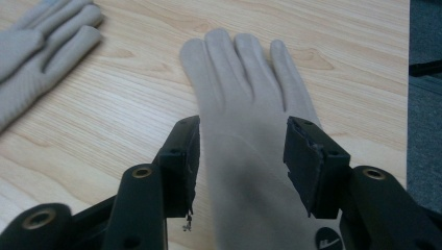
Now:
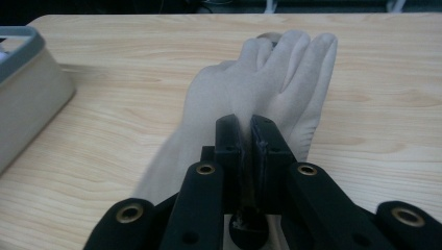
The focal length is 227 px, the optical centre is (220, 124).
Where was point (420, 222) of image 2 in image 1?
on the gripper
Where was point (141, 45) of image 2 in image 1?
out of view
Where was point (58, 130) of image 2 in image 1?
out of view
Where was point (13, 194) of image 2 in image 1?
out of view
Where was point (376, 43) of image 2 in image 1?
out of view
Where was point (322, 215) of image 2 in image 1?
on the gripper
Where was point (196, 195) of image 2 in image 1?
on the gripper
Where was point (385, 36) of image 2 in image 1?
out of view
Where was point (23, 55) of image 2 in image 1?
out of view
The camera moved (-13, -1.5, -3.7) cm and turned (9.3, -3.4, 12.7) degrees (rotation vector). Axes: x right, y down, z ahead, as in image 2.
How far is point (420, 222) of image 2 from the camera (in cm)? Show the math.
Match in image 1: it moves with the camera, so can't triangulate
Depth by eye ≈ 5.1 cm
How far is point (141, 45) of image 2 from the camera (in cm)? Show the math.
Match in image 1: out of view, so can't triangulate
Depth by eye ≈ 38.6 cm
